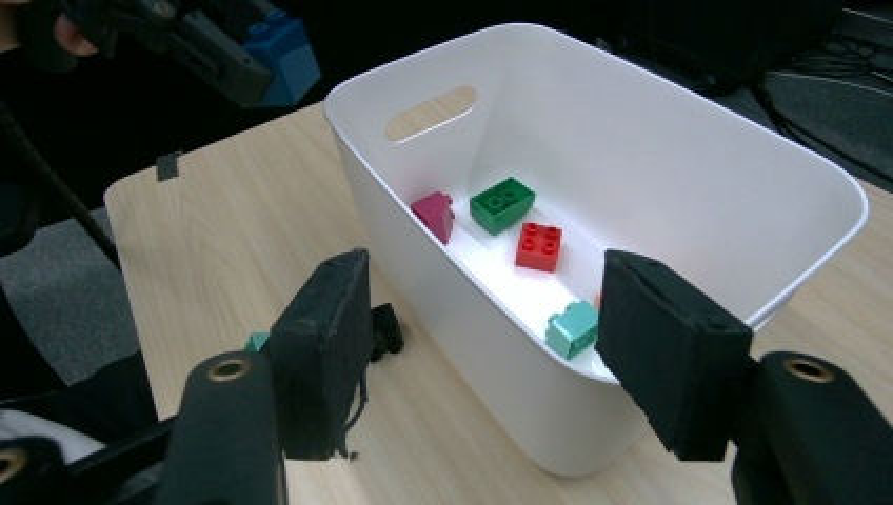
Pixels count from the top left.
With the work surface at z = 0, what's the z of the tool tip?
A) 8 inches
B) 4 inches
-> A
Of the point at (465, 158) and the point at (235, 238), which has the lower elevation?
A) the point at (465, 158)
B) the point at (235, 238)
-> B
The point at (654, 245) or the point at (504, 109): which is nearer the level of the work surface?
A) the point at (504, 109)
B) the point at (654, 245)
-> B
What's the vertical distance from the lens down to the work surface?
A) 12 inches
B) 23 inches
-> A
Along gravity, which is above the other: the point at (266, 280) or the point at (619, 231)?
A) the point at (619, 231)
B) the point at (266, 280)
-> A
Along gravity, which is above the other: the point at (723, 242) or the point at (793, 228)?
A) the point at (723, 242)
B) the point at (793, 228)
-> B
